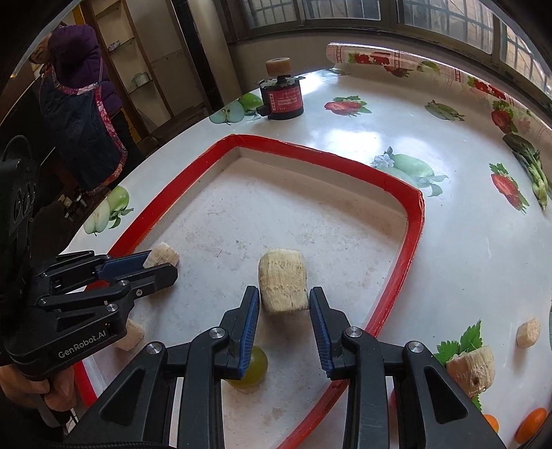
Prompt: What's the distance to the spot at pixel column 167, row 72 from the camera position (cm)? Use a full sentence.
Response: The camera's distance to the spot at pixel column 167, row 72 comes out to 120.8 cm.

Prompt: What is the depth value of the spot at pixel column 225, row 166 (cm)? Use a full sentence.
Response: The spot at pixel column 225, row 166 sits 22.6 cm from the camera.

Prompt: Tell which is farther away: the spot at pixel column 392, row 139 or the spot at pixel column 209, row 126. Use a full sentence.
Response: In terms of distance to the camera, between the spot at pixel column 392, row 139 and the spot at pixel column 209, row 126 the larger belongs to the spot at pixel column 209, row 126.

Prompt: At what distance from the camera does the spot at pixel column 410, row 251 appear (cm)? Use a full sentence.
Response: The camera is separated from the spot at pixel column 410, row 251 by 11.1 cm.

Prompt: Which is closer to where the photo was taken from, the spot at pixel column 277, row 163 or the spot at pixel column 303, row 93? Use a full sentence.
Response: Checking the spot at pixel column 277, row 163 against the spot at pixel column 303, row 93, the one with less depth is the spot at pixel column 277, row 163.

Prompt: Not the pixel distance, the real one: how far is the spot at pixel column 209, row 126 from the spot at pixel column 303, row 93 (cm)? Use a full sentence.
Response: From the spot at pixel column 209, row 126 to the spot at pixel column 303, row 93 it is 18.5 cm.

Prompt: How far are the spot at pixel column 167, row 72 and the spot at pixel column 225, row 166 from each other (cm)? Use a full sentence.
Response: The distance from the spot at pixel column 167, row 72 to the spot at pixel column 225, row 166 is 190.4 cm.

